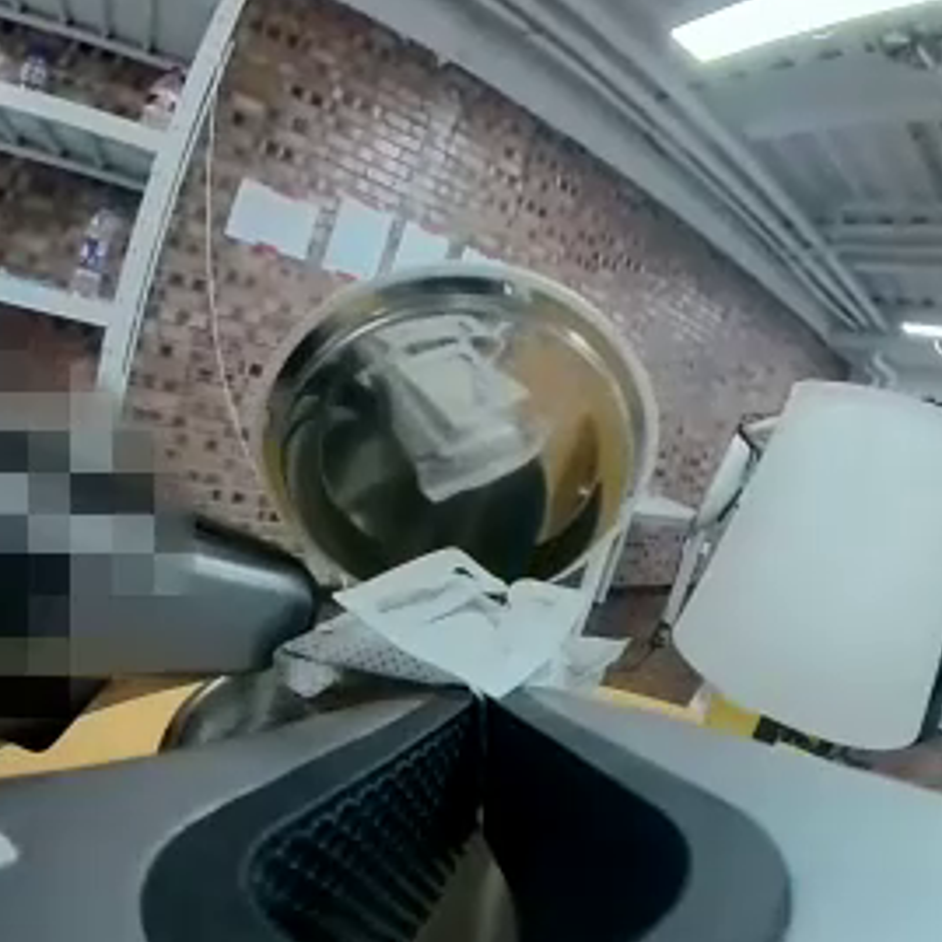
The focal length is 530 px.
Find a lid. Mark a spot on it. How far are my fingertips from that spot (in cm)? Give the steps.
Where the fingertips would meet: at (457, 684), depth: about 10.7 cm
Lid: at (449, 407), depth: about 16.2 cm
Forward = object depth - fingertip depth = 16.2 - 10.7 = 5.5 cm
Right of the fingertips: about -0.6 cm
Down from the fingertips: about -6.1 cm
Distance = sqrt(forward^2 + right^2 + down^2) = sqrt(5.5^2 + (-0.6)^2 + (-6.1)^2) = 8.2 cm
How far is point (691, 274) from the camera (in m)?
3.115
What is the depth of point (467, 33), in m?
2.008
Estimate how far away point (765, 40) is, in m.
1.348
